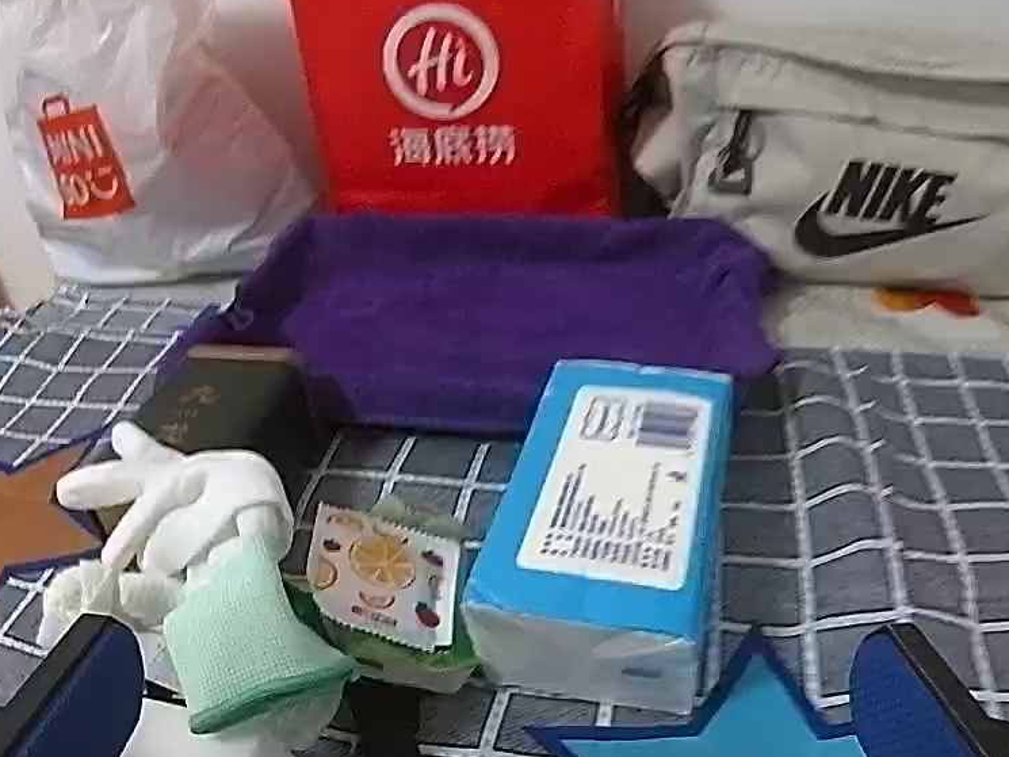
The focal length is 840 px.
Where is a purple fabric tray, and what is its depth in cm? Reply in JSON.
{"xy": [509, 318], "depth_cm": 56.1}
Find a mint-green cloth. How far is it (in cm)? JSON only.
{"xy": [245, 650], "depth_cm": 26.5}
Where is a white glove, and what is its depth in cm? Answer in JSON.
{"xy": [198, 501], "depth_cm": 31.1}
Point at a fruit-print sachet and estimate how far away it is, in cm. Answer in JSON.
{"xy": [381, 582], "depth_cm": 32.6}
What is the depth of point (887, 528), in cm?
36.1
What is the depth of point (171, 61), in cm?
53.3
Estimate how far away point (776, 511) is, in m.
0.40
